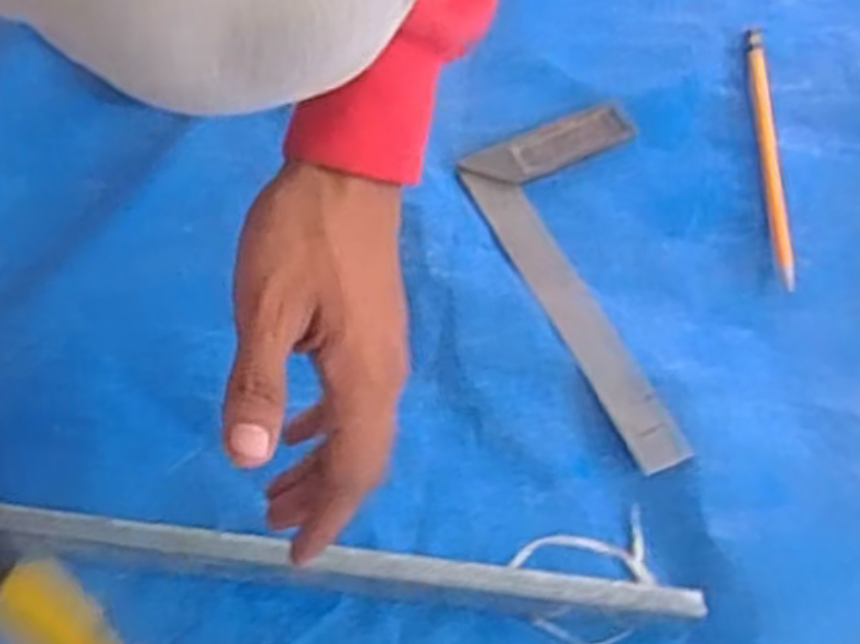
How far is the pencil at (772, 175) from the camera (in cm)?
59.0
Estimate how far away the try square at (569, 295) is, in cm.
56.1
